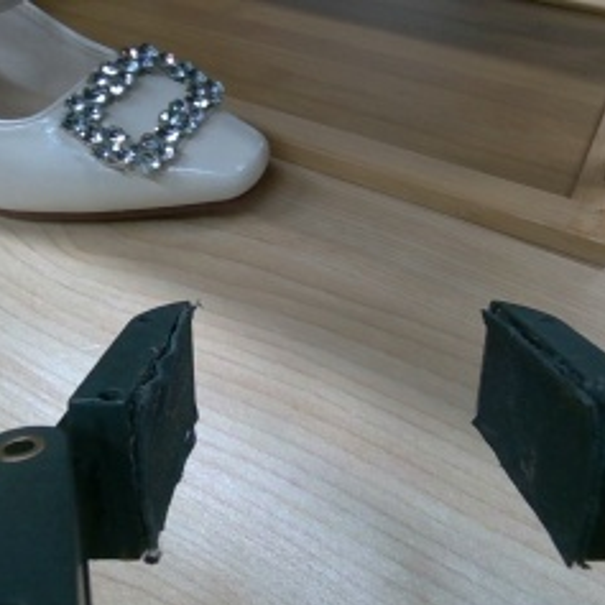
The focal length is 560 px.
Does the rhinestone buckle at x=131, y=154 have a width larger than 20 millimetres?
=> Yes
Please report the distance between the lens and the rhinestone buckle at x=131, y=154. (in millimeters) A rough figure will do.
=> 184
